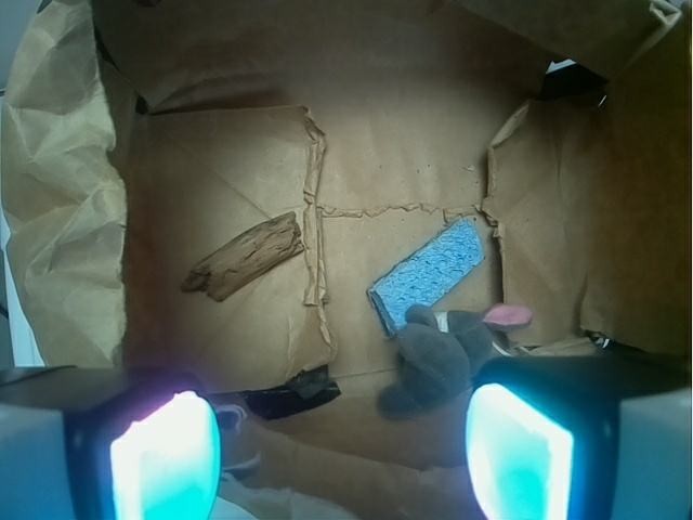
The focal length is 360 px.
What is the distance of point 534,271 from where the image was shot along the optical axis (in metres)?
0.203

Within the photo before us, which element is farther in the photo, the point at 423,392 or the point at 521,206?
the point at 521,206

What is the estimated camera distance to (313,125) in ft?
0.625

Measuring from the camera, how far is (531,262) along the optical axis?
0.666 feet

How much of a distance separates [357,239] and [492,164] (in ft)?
0.277

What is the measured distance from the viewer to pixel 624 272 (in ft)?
0.588

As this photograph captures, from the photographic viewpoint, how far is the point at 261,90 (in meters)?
0.187

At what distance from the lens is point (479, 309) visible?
19.9 cm

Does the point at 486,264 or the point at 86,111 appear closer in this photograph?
the point at 86,111

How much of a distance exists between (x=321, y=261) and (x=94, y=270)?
0.391 feet

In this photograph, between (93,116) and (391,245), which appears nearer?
(93,116)

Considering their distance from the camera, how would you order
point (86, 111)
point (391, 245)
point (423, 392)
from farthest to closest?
point (391, 245)
point (423, 392)
point (86, 111)

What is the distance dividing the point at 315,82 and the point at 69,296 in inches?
6.37

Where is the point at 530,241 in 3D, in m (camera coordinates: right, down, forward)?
(0.117, -0.014, 0.204)

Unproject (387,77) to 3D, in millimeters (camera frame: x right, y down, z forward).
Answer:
(32, -103, 192)

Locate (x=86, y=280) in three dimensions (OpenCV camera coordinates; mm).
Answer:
(-56, 3, 80)

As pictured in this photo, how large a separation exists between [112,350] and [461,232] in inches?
6.37

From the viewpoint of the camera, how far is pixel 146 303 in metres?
0.177

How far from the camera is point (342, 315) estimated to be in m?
0.191

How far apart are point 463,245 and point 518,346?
0.069m

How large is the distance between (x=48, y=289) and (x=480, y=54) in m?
0.214

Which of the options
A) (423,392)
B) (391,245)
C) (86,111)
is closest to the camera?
(86,111)

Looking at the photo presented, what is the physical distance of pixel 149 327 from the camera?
6.94 inches
